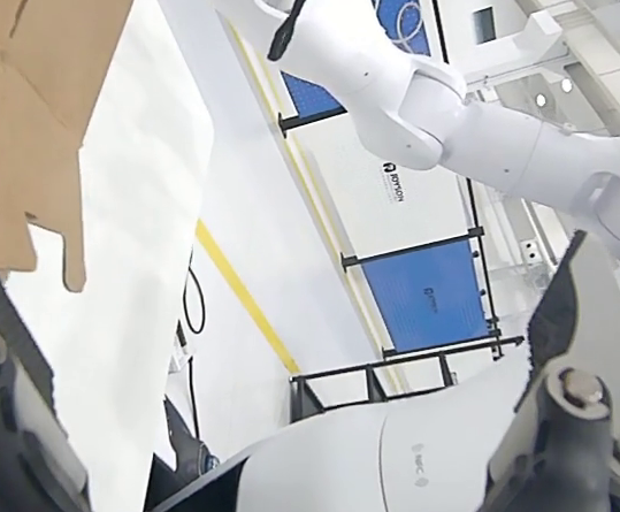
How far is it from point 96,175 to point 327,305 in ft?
10.766

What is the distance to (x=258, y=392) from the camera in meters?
2.299

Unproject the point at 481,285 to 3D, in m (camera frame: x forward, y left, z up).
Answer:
(4.123, -1.257, -0.216)

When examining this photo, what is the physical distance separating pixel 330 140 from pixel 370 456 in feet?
10.842

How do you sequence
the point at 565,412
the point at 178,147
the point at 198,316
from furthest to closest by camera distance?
1. the point at 198,316
2. the point at 178,147
3. the point at 565,412

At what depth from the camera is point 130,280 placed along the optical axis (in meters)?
0.483

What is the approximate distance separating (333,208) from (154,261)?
3474 millimetres

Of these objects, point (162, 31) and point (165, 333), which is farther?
point (162, 31)

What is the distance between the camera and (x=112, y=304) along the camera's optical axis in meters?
0.447

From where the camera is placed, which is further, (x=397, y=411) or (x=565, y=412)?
(x=397, y=411)

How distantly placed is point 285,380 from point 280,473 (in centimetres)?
204.3

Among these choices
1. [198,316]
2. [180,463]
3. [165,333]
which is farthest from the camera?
[198,316]

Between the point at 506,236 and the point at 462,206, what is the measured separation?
3.852 ft

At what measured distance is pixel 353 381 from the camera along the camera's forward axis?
3058 millimetres

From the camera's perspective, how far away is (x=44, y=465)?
0.249 feet

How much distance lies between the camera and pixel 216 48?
2781 mm

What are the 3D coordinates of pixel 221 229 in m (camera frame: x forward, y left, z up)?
(2.296, 0.371, 0.111)

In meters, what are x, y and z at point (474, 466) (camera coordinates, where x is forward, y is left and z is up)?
(0.489, -0.141, -0.180)

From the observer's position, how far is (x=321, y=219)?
13.202ft

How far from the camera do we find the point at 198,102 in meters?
0.742

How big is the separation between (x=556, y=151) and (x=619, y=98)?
17.314 ft

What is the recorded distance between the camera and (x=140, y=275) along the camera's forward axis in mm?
505

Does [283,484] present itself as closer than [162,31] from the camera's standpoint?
Yes
